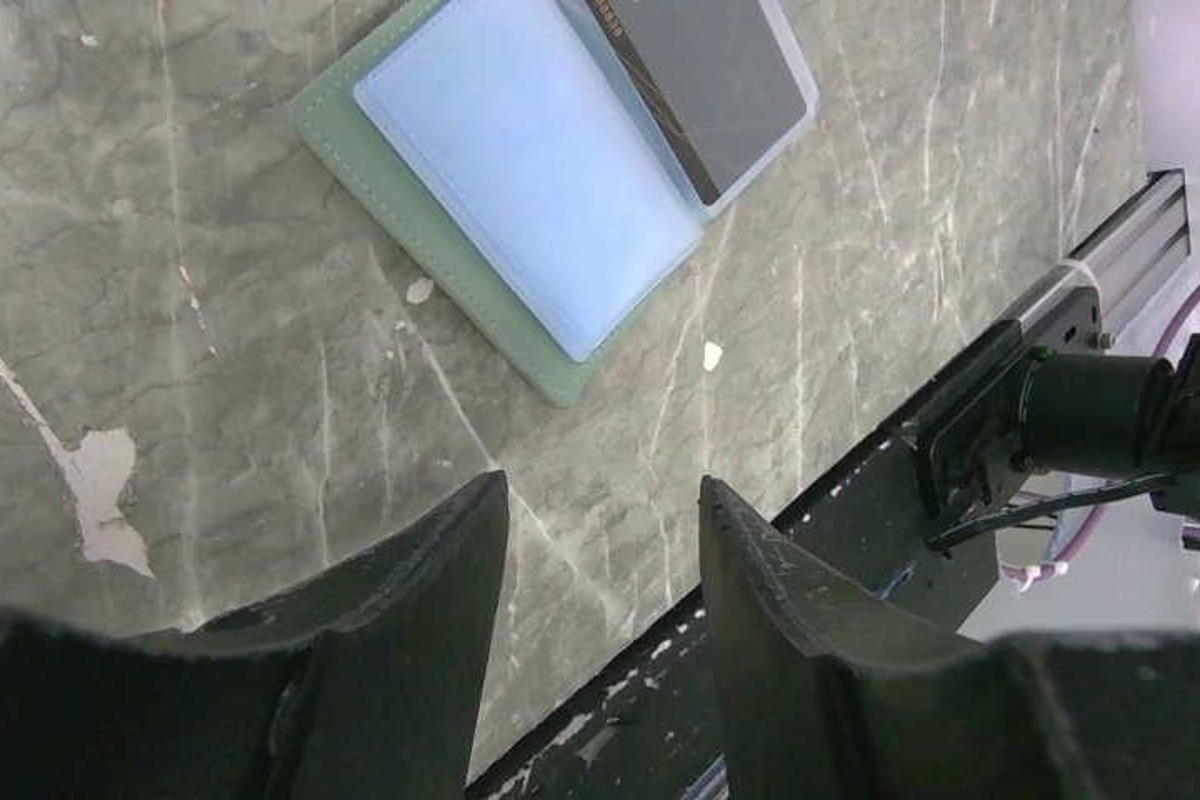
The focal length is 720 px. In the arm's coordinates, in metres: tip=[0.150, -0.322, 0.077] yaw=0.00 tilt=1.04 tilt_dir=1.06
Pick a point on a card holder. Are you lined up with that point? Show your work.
Card holder: at (489, 99)
Spot straight below the gripper: (462, 459)
Error right in the picture ~ -0.002 m
Error up in the picture ~ 0.092 m
Picture right, in the arm's axes = (cos(yaw), sin(yaw)) = (cos(0.00), sin(0.00)) = (1.000, 0.000)
Picture up, in the arm's axes = (-sin(yaw), cos(yaw)) = (0.000, 1.000)
Move = error right * picture right + error up * picture up = -0.002 * (1.000, 0.000) + 0.092 * (0.000, 1.000) = (-0.002, 0.092) m
Target = tip + move = (0.150, -0.322) + (-0.002, 0.092) = (0.148, -0.230) m
Distance to move = sqrt((-0.002)**2 + 0.092**2) = 0.092 m
Lined up (within 0.02 m)? 0.092 >= 0.02, so no
